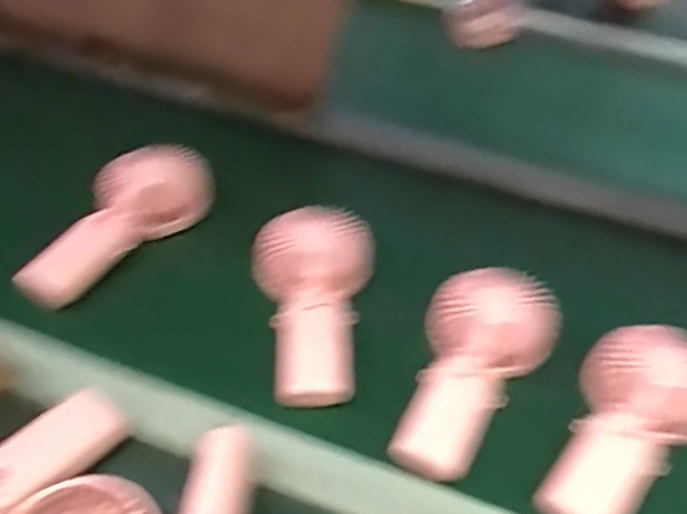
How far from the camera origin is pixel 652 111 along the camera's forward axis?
1.060 m

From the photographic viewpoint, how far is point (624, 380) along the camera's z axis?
19.23 inches

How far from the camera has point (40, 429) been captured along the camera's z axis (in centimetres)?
42.7

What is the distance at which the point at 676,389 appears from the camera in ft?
1.551

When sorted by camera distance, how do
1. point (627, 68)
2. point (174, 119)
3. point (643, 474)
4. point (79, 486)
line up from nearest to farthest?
point (79, 486) < point (643, 474) < point (174, 119) < point (627, 68)

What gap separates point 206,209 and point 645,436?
417 millimetres

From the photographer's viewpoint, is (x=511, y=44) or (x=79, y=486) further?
(x=511, y=44)

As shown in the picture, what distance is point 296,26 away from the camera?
124.8 cm

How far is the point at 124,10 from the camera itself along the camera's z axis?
2.616 ft

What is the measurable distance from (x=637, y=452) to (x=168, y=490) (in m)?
0.331

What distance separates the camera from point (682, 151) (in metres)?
1.088

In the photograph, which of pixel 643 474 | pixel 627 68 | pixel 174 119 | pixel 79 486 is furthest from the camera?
pixel 627 68

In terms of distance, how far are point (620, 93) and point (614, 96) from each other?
11mm

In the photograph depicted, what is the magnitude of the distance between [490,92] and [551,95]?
10.5cm

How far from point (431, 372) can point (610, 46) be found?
0.726 meters

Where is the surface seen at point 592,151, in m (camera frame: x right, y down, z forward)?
(0.412, -0.175, 1.082)

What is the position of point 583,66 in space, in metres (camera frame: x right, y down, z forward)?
(0.371, -0.294, 1.007)

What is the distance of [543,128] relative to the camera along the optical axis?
3.419 ft

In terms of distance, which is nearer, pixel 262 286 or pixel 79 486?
pixel 79 486

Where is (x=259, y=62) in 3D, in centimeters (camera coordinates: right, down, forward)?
(-15.8, -36.5, 123.3)

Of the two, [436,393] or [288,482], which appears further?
[436,393]

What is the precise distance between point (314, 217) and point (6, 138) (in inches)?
21.69

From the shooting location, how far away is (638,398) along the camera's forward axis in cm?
47.9
